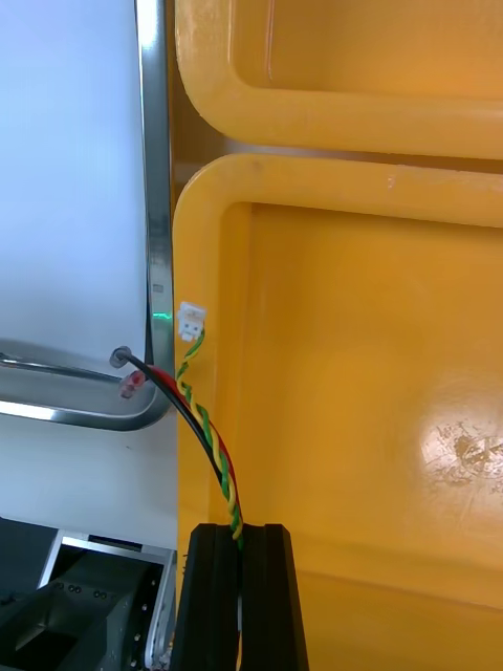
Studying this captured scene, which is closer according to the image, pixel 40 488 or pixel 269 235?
pixel 269 235

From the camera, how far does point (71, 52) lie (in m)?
0.18

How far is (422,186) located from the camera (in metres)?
0.12

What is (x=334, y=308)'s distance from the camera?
215mm

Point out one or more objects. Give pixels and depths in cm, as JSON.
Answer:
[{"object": "shiny metal tray", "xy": [155, 157], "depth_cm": 16.5}]

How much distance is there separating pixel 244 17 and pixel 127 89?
0.08 m

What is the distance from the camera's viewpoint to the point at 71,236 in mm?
216

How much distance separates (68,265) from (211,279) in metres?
0.11

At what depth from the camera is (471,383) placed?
221 mm

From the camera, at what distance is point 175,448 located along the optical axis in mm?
274

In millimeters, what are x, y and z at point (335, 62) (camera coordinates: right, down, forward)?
(38, -112, 168)

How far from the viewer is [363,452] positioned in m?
0.25

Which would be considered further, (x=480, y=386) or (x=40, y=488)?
(x=40, y=488)

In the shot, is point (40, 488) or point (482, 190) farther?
point (40, 488)

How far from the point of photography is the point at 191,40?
0.382 ft

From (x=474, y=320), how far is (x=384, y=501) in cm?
13.1

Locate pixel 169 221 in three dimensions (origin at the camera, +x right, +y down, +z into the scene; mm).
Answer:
(-31, -48, 176)

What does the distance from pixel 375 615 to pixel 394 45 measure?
1.118 ft
